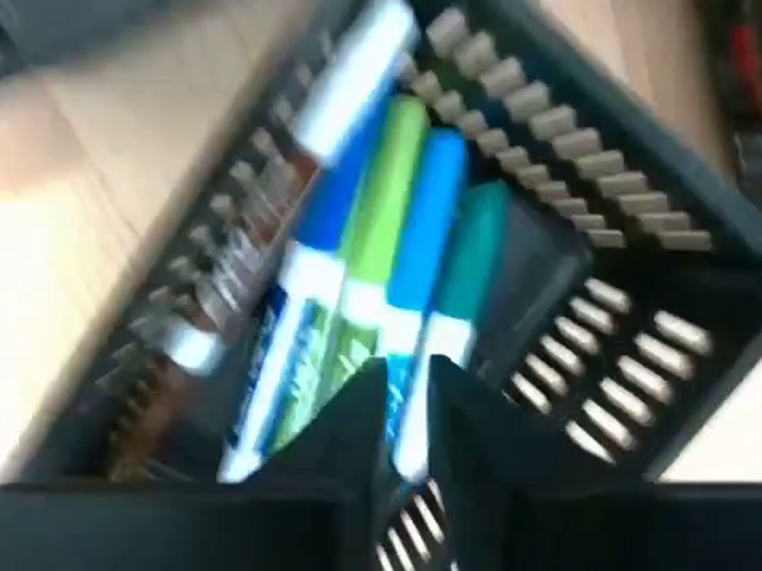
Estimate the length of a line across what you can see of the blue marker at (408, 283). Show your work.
Physical span: about 1.2 cm
Edges: (390, 279), (434, 290)
Span in pixels = sqrt((434 - 390)^2 + (290 - 279)^2) = 45 px
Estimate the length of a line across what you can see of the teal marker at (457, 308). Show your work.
Physical span: about 8.1 cm
Edges: (407, 480), (494, 183)
Span in pixels = sqrt((494 - 407)^2 + (480 - 183)^2) = 309 px
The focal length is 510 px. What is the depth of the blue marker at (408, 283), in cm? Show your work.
Distance = focal length * physical span / span in pixels = 510 * 1.2 / 45 = 13.6 cm
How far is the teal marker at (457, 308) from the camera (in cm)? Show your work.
Distance = focal length * physical span / span in pixels = 510 * 8.1 / 309 = 13.4 cm
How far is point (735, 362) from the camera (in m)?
0.103
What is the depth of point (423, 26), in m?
0.105
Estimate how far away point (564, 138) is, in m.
0.108
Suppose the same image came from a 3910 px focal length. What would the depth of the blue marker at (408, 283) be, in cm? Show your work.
Distance = focal length * physical span / span in pixels = 3910 * 1.2 / 45 = 104.3 cm
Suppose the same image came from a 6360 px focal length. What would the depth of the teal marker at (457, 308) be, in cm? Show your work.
Distance = focal length * physical span / span in pixels = 6360 * 8.1 / 309 = 166.7 cm
